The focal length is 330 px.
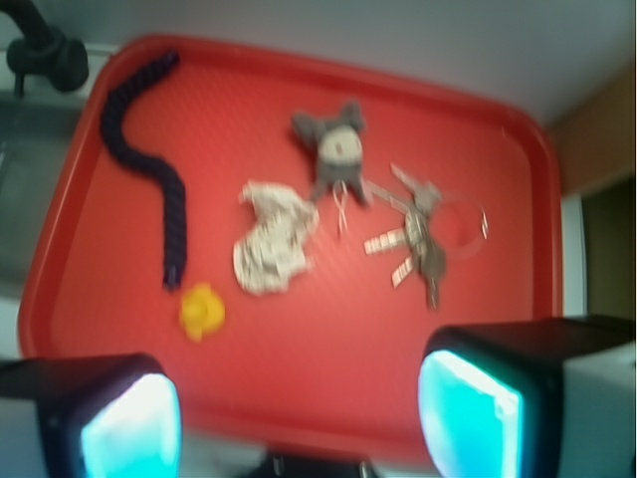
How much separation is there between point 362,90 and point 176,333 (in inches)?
10.21

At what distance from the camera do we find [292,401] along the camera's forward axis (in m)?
0.24

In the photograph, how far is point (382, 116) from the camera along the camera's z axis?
29.7cm

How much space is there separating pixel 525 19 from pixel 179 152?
0.978 ft

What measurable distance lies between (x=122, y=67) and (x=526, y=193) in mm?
383

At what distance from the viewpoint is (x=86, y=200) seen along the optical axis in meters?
0.26

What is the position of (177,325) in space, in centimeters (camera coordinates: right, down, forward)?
(-9.5, 6.2, 24.7)

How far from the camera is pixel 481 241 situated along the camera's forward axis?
285 mm

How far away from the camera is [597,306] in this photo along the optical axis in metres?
0.29

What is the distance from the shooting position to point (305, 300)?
26.0 cm

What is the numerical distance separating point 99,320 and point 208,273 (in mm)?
90

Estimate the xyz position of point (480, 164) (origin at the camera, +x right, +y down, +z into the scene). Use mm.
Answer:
(165, -74, 298)

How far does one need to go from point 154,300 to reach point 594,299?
1.307ft

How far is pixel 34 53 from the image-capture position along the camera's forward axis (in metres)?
0.25

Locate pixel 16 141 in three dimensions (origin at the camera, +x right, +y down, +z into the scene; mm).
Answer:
(-262, -93, 276)

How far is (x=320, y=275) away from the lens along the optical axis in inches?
10.41

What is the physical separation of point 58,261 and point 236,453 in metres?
0.20

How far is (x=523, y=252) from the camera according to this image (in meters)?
0.29
